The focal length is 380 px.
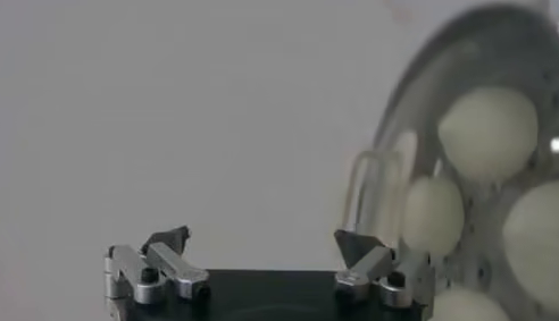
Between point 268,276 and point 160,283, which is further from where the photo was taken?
point 268,276

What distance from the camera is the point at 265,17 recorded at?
621mm

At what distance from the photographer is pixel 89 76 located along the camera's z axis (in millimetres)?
591

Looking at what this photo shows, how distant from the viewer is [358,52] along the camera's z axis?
63.4cm

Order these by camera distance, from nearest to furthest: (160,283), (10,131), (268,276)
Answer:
(160,283) → (268,276) → (10,131)

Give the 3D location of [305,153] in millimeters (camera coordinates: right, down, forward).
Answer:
(40, -12, 624)

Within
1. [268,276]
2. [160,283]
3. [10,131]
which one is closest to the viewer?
[160,283]

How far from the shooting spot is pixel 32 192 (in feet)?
1.907

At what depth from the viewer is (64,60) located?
1.929ft

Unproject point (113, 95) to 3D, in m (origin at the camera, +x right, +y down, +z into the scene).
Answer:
(-0.277, -0.107, 0.594)

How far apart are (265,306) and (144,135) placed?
50.6 centimetres

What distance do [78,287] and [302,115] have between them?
458 millimetres

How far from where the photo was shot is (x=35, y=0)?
1.923 feet

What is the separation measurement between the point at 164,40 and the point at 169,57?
0.102 ft

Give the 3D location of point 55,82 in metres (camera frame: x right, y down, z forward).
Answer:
(-0.375, -0.130, 0.586)

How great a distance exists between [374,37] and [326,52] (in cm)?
8.6

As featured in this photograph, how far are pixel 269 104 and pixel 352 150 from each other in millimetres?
157

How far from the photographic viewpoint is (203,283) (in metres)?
0.157

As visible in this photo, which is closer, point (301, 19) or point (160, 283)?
point (160, 283)

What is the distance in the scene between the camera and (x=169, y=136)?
0.601 metres

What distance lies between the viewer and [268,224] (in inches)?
24.27

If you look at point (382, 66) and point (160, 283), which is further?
point (382, 66)

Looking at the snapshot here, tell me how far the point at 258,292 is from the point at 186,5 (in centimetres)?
57.0
